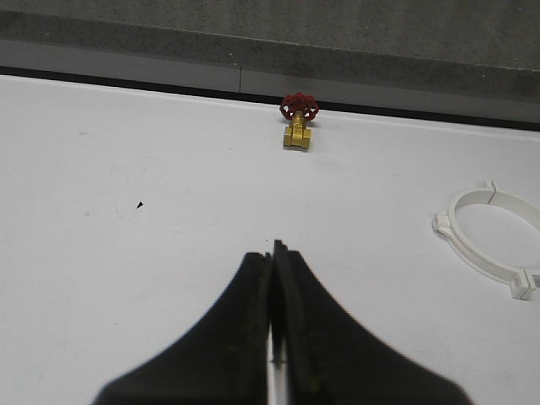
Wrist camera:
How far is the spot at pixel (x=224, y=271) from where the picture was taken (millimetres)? 390 millimetres
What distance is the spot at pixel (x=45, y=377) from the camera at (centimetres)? 30.7 centimetres
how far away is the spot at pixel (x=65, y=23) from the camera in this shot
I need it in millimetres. 545 millimetres
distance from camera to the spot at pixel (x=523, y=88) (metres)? 0.565 metres
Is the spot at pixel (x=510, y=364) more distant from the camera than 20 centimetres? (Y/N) Y
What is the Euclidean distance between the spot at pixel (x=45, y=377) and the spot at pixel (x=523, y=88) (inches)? 24.9 inches
